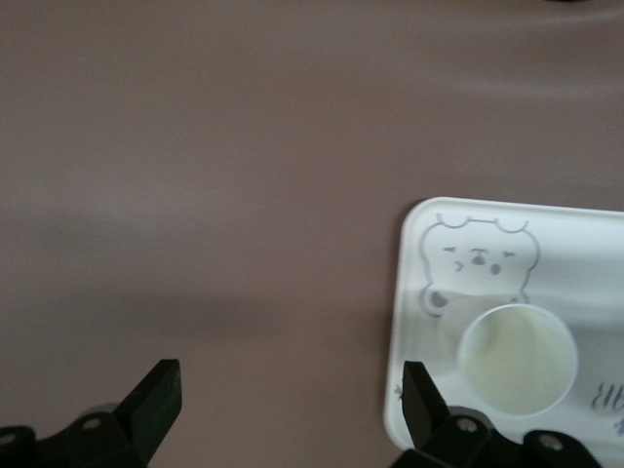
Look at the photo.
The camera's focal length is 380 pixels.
Would a move to the left bring the gripper in line with the tray at pixel (421, 341)? (Y/N) Answer: N
how far is the tray at pixel (421, 341) in front of gripper along the direction its pointing
(Unit: millimetres) Leave out the unit. Answer: 161
